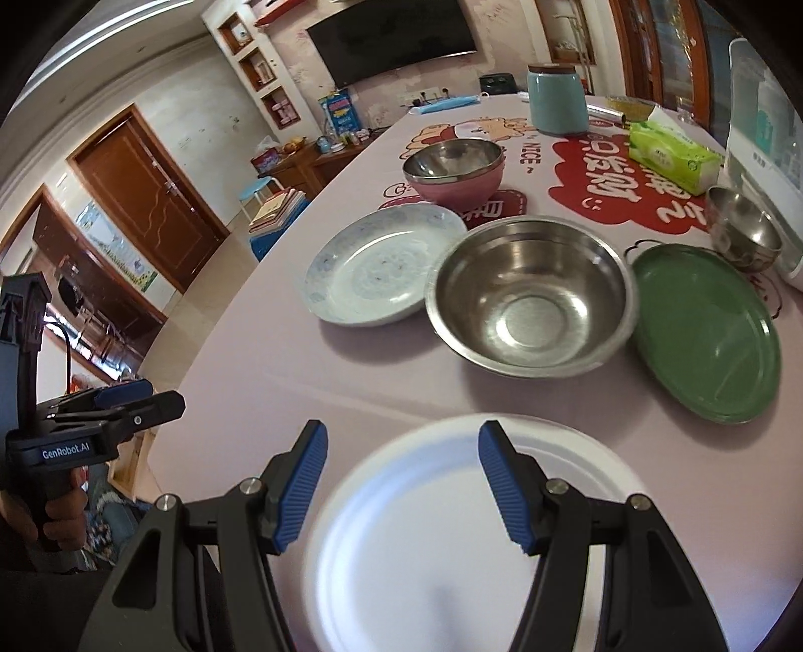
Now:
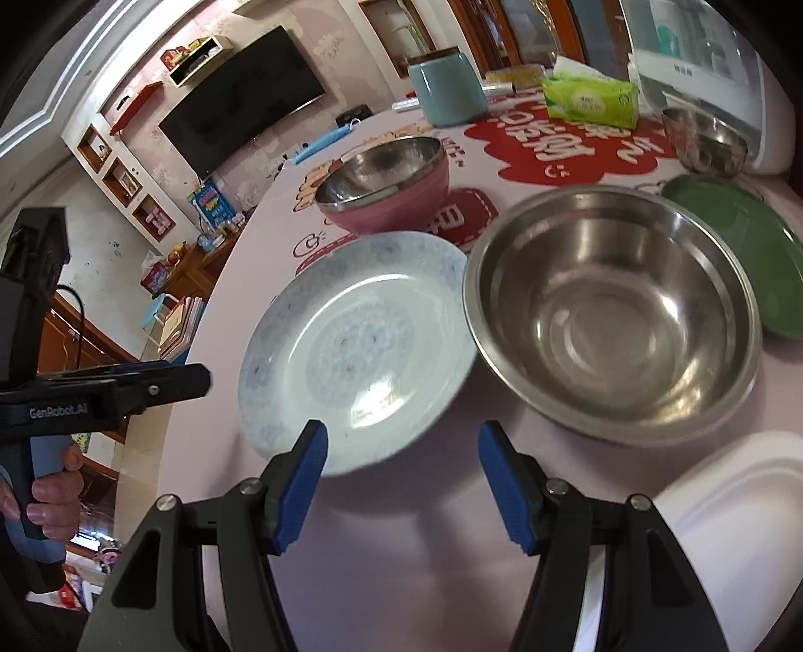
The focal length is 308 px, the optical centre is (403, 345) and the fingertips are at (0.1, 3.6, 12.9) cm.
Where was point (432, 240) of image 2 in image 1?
[458, 222]
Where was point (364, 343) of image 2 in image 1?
[393, 267]
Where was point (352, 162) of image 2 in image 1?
[441, 144]
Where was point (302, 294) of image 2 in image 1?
[372, 224]
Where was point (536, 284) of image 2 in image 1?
[486, 277]
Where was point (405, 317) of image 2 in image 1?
[423, 262]
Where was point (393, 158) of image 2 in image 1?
[468, 153]
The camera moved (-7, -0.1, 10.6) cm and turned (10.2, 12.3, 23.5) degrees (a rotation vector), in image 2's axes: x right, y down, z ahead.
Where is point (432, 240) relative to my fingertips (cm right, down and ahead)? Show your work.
Same point in image 1: (458, 222)
Lens distortion: small
With the camera's turn undone = (458, 222) rotated by (-10.2, -12.3, -23.5) degrees = (352, 283)
Disparity in x = 352 - 432 = -80 px
Pixels from centre = 352 - 403 = -51 px
Depth = (focal length · move right - pixels from centre · move ahead) / disparity = (308 · (-7) - (-51) · 10.6) / (-80) = (-2156 - (-540.6)) / (-80) = -1615.4 / (-80) = 20.2 cm
Right of the camera ≈ 2.0 cm
Down from the camera ≈ -7.2 cm
Offset = (right, down, depth) - fingertips = (2.0, -7.2, 20.2) - (0.1, 3.6, 12.9) = (1.9, -10.8, 7.3) cm
Between the fingers? no
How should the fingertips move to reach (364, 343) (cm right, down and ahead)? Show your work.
Same point in image 1: (393, 267)
Lens distortion: small
With the camera's turn undone = (393, 267) rotated by (-10.2, -12.3, -23.5) degrees = (308, 344)
Disparity in x = 308 - 364 = -56 px
Pixels from centre = 308 - 403 = -95 px
Depth = (focal length · move right - pixels from centre · move ahead) / disparity = (308 · (-7) - (-95) · 10.6) / (-56) = (-2156 - (-1007)) / (-56) = -1149 / (-56) = 20.5 cm
Right of the camera = (x - centre x) · depth / focal length = (364 - 403) · 20.5 / 308 = -2.6 cm
Down from the camera = (y - centre y) · depth / focal length = (343 - 345) · 20.5 / 308 = -0.1 cm
Offset = (right, down, depth) - fingertips = (-2.6, -0.1, 20.5) - (0.1, 3.6, 12.9) = (-2.7, -3.7, 7.6) cm
Between the fingers? no
